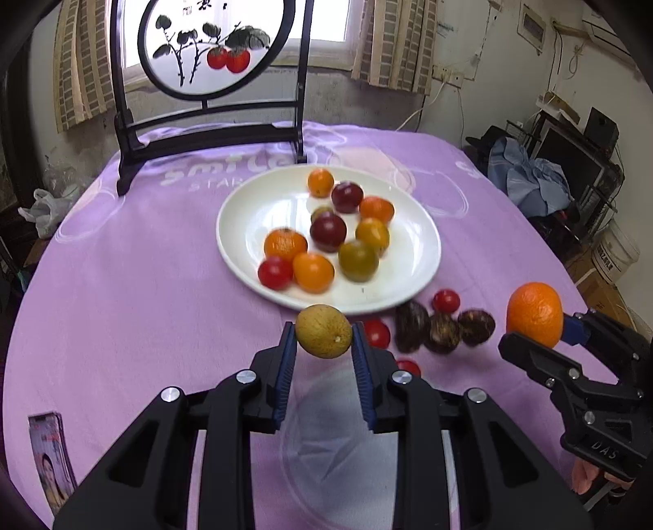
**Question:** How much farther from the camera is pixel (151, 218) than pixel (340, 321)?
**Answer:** Approximately 6.9 inches.

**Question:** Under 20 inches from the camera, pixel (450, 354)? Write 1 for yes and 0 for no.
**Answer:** 1

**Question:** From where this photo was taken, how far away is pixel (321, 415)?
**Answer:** Approximately 6.8 inches.

